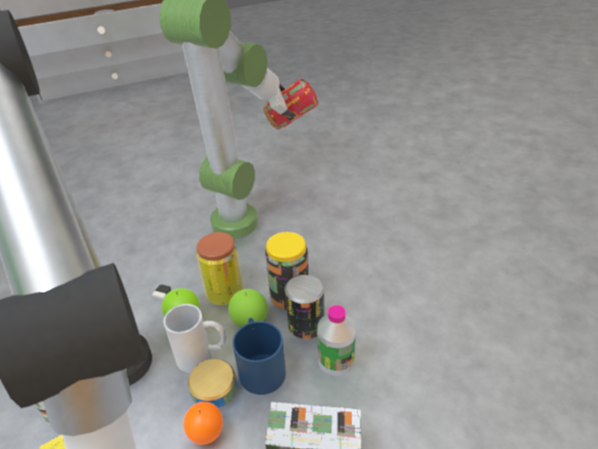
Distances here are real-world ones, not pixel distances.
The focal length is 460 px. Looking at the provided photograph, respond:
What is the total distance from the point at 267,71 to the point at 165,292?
0.58 meters

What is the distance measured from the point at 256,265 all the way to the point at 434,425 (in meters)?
0.51

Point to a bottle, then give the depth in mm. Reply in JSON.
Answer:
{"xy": [336, 342], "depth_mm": 779}

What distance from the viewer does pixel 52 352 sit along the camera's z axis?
0.31m

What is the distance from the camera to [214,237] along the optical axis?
3.082 ft

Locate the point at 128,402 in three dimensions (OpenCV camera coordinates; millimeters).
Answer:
(-140, 145, 364)

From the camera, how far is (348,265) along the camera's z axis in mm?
1069

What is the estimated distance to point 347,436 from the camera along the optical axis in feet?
2.21

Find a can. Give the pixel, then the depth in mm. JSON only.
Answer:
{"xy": [212, 382], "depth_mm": 788}

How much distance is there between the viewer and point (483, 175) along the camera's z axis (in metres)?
1.35

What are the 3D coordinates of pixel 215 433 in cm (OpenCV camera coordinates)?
(-13.3, 33.0, 71.5)

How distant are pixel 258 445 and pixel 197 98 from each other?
680mm

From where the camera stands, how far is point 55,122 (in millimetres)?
1824

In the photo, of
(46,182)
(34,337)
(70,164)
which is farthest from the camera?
(70,164)

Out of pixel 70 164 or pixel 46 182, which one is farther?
pixel 70 164

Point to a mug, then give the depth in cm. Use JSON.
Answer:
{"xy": [259, 348], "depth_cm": 86.0}

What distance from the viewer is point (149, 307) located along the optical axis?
3.219 ft

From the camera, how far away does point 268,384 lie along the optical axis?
0.79 metres

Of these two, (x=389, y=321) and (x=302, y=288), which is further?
(x=389, y=321)

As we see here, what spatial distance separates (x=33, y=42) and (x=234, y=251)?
4.528ft
